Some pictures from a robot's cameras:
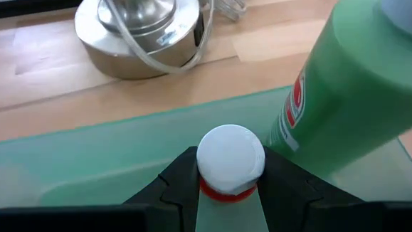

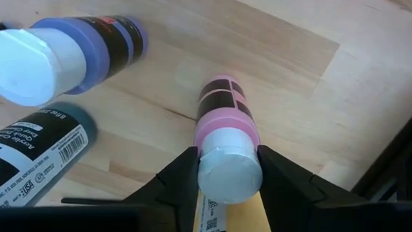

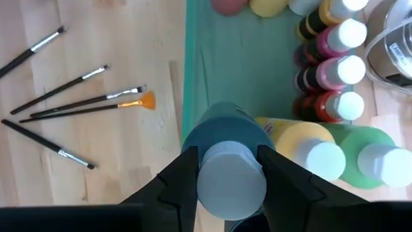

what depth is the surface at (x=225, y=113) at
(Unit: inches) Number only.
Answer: 4.8
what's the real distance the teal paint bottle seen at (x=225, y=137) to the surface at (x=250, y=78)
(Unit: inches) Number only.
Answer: 8.4
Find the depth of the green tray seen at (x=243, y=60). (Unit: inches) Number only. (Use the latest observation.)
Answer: 12.1
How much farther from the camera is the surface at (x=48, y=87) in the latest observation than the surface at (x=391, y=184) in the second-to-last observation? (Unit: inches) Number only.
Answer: 4.9
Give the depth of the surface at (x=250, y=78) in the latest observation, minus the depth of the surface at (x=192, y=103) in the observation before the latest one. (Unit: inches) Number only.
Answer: 4.8
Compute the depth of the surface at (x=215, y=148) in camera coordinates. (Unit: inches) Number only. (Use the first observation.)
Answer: 3.6
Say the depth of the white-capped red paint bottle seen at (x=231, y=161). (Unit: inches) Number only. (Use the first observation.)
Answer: 3.5
